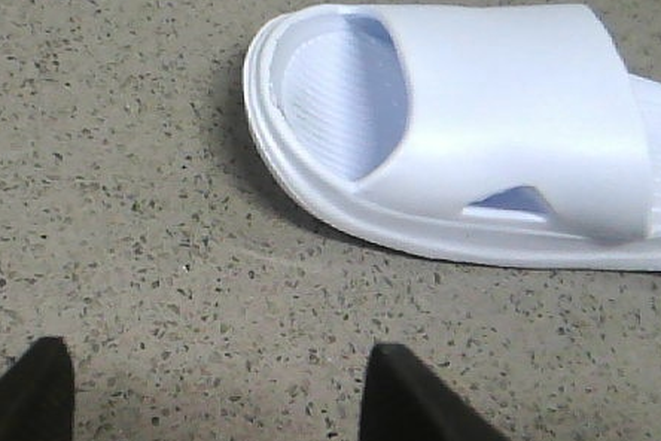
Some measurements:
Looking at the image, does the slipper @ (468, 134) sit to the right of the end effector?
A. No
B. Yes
B
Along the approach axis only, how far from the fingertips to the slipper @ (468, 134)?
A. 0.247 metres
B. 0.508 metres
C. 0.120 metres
C
